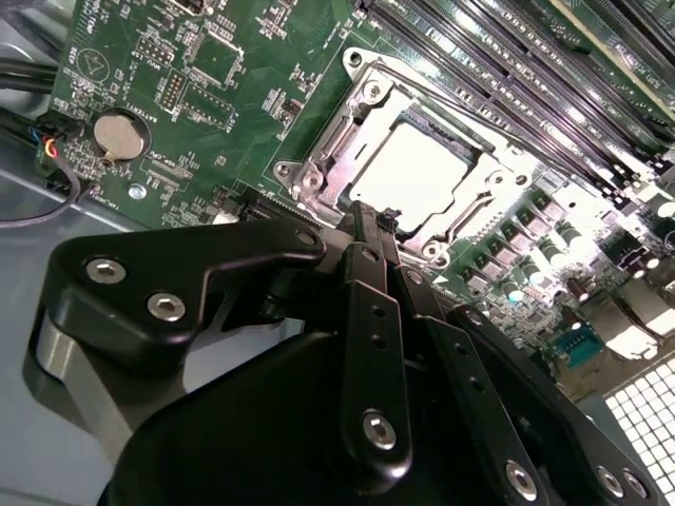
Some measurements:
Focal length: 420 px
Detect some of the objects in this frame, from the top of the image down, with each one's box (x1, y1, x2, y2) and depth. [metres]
1. black memory slot: [589, 0, 675, 85]; 0.151 m
2. black memory slot: [458, 0, 641, 150]; 0.176 m
3. green motherboard: [51, 0, 675, 336]; 0.169 m
4. black memory slot: [370, 2, 622, 178]; 0.179 m
5. black memory slot: [367, 4, 598, 181]; 0.152 m
6. thin black cable: [0, 75, 54, 95]; 0.174 m
7. thin black cable: [0, 155, 82, 230]; 0.176 m
8. silver capacitor: [541, 245, 566, 269]; 0.208 m
9. silver capacitor: [521, 261, 545, 286]; 0.214 m

